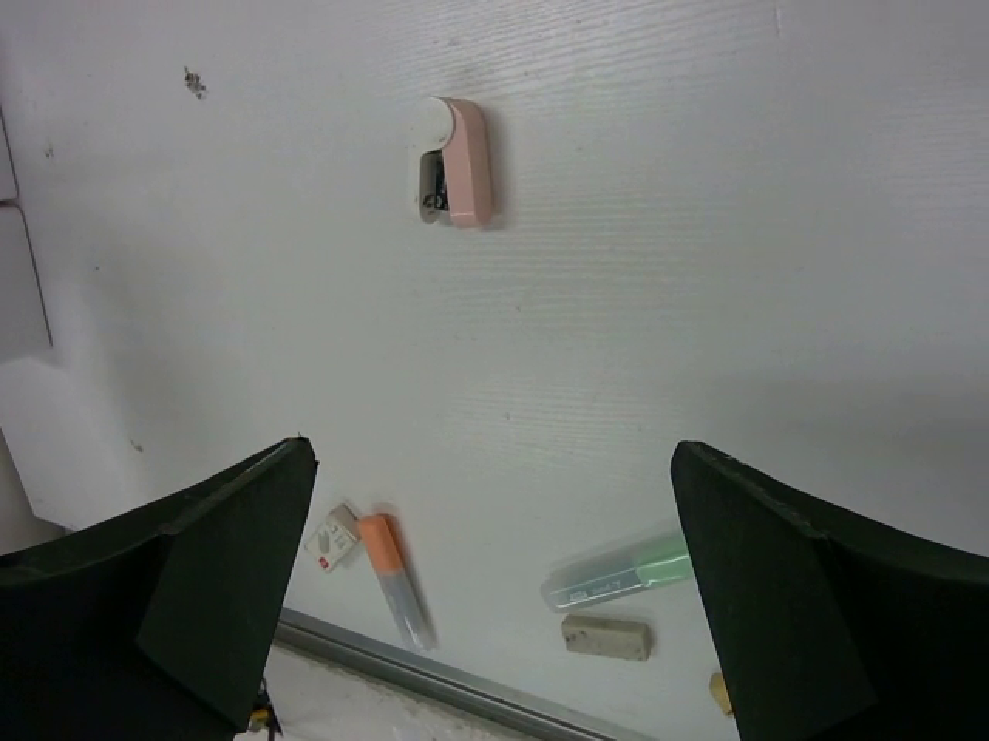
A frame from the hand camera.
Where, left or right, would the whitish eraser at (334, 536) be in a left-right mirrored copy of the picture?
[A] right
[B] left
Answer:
A
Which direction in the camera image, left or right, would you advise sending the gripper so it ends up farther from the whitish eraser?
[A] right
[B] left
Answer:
A
